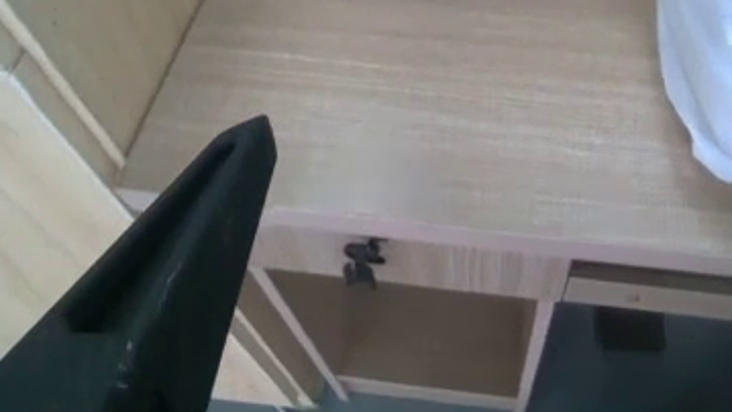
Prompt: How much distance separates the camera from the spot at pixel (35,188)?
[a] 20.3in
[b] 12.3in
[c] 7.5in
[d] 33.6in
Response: a

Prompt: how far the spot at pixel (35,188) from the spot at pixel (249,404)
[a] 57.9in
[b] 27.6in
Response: b

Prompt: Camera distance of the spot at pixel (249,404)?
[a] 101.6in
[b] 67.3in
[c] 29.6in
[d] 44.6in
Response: d

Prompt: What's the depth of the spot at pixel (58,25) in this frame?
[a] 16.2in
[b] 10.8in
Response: a

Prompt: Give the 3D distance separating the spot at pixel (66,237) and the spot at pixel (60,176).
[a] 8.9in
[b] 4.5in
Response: b

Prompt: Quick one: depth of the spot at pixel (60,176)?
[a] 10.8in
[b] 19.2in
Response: b

